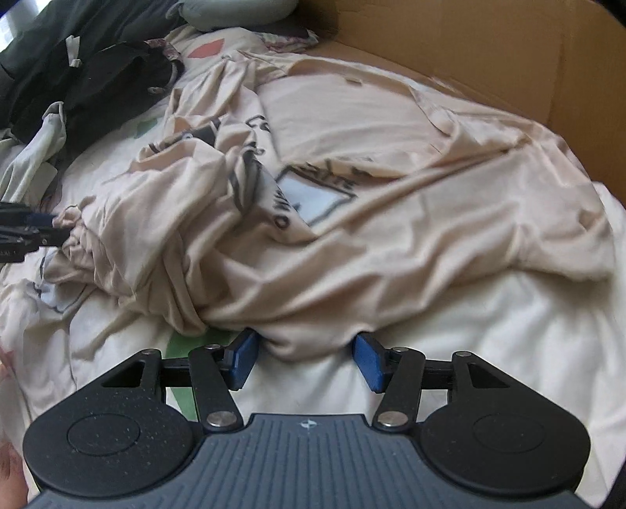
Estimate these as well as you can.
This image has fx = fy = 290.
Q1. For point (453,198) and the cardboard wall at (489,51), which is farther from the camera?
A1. cardboard wall at (489,51)

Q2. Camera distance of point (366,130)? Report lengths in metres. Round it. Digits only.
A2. 0.27

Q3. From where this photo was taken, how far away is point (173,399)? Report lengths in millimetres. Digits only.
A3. 138

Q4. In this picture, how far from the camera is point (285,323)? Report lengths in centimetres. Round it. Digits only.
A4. 14

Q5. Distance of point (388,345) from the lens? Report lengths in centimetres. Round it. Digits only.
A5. 15

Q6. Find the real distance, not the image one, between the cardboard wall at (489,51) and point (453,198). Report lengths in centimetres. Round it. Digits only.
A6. 28

